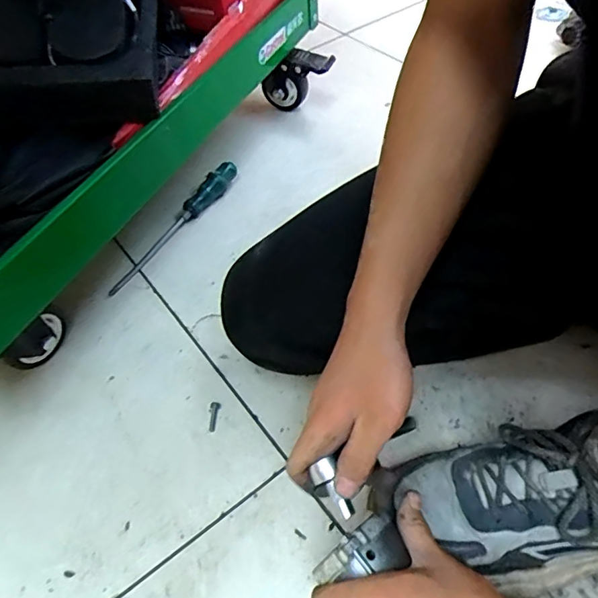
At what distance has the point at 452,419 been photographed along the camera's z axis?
18.06 inches

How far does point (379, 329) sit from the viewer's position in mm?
310

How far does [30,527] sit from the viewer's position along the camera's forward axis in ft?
1.34

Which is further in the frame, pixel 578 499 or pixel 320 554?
pixel 320 554

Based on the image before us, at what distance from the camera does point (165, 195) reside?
2.033 ft

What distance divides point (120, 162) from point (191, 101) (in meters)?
0.13

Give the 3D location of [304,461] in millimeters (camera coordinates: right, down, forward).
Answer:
(3, 111, 324)

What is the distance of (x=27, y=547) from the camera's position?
0.40 m

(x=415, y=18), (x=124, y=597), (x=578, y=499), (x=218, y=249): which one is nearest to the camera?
(x=578, y=499)

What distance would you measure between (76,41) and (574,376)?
0.60 metres

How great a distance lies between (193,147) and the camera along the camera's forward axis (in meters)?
0.55

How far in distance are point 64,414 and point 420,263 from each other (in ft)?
1.20

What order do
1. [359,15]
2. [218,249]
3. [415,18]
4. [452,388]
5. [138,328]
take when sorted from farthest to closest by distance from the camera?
[359,15]
[415,18]
[218,249]
[138,328]
[452,388]

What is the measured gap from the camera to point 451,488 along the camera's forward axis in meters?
0.36

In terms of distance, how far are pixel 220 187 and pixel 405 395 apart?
45.4 centimetres

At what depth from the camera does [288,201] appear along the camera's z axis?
67.7 centimetres

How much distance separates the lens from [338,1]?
1.47 meters

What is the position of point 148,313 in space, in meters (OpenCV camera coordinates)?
(-0.174, 0.017, 0.549)

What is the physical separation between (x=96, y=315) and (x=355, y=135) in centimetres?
47.6

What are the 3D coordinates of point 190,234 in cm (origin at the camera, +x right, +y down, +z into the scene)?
(-14.2, -8.5, 62.6)

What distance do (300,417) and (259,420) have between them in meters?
0.04

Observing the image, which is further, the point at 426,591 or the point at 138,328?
the point at 138,328

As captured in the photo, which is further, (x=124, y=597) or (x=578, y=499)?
(x=124, y=597)
